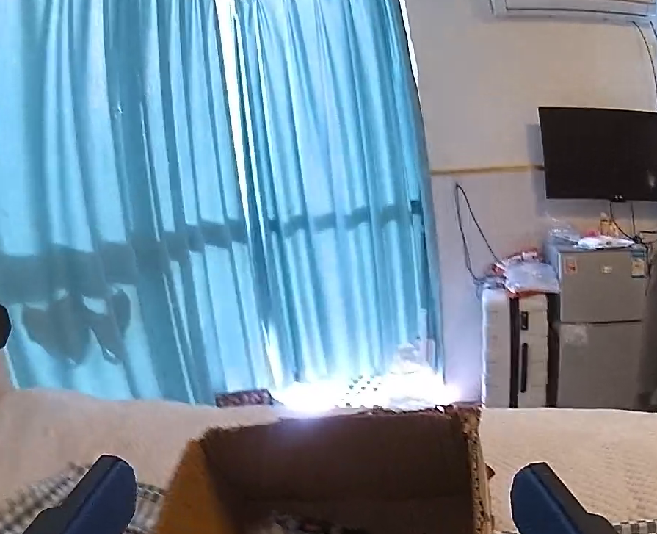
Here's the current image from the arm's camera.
1. Find the distance between the surface at 312,506 and the camera.
1: 1.11 metres 2: 0.45 metres 3: 0.70 metres
2: 0.45 metres
2. Camera distance of the surface at 493,125?
1: 1.99 metres 2: 3.87 metres
1: 1.99 metres
3. From where the camera stands, is the surface at 365,112 or the surface at 440,444 closer?
1: the surface at 440,444 2: the surface at 365,112
1: the surface at 440,444
